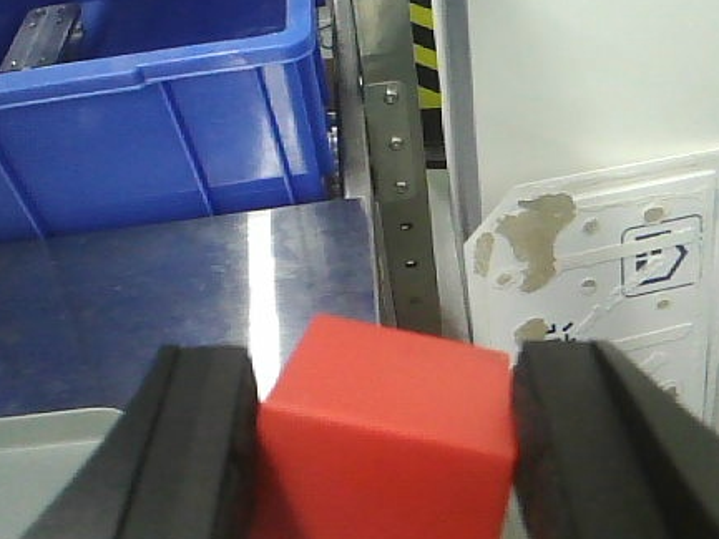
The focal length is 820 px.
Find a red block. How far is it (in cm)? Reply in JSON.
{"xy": [389, 440], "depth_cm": 9.3}
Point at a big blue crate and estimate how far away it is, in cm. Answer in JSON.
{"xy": [190, 111], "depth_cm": 61.0}
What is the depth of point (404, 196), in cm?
81.7
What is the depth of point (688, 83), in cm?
88.1
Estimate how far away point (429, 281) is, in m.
0.877
